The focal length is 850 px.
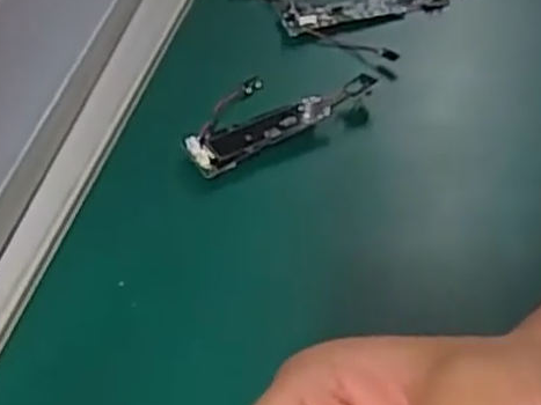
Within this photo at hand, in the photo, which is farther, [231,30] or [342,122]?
[231,30]

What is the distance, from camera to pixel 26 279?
414 millimetres

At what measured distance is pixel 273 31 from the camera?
567 mm

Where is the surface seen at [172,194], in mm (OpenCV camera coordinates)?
(-52, -4, 463)

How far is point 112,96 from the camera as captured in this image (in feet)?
1.70

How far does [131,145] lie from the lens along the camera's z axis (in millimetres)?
492

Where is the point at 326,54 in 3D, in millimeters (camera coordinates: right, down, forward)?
(36, -95, 548)

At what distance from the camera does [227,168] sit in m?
0.46

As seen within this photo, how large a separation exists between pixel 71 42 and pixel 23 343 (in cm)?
26.7

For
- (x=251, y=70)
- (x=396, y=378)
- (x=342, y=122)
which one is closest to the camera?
(x=396, y=378)

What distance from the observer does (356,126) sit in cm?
48.8

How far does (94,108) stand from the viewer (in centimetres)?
49.9

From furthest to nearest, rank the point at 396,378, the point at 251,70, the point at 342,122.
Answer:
the point at 251,70, the point at 342,122, the point at 396,378

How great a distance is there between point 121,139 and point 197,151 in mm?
57

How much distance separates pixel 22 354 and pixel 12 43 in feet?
0.90

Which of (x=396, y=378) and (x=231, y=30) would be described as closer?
(x=396, y=378)

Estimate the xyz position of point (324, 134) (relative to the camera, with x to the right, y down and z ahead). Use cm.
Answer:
(3.1, -3.8, 47.8)

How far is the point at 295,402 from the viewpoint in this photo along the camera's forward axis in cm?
20.3

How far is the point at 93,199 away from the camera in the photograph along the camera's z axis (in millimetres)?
462

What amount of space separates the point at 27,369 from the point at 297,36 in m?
0.28

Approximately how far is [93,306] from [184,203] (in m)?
0.07

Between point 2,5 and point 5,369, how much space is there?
1.029ft
